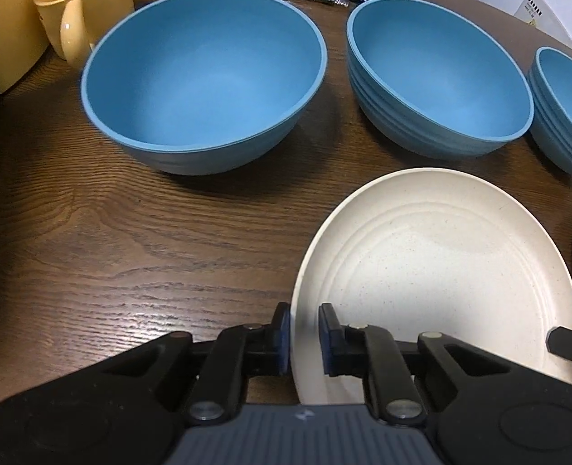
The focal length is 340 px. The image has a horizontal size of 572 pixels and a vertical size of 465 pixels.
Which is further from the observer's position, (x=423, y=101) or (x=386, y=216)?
(x=423, y=101)

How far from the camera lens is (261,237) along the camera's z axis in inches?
8.22

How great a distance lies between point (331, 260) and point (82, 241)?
0.531ft

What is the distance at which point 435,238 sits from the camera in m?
0.186

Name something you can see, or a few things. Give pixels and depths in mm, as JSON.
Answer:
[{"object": "plate", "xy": [435, 271], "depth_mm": 181}]

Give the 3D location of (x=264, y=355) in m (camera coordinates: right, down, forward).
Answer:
(-0.007, 0.037, 0.098)

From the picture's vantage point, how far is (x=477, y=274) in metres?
0.181

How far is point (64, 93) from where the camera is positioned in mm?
239

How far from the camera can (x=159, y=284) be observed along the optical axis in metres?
0.194

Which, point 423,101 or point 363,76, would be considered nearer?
point 363,76

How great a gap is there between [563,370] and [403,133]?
0.616 ft

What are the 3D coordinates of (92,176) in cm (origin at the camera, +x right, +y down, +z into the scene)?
(-14.0, -3.9, 21.4)

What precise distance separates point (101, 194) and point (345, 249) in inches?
6.56

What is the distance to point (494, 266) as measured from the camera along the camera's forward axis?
181 millimetres

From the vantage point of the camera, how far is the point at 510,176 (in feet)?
0.802

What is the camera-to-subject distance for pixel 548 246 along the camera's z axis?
17.1 centimetres

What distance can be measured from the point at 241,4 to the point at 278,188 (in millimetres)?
136

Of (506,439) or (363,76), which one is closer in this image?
(506,439)
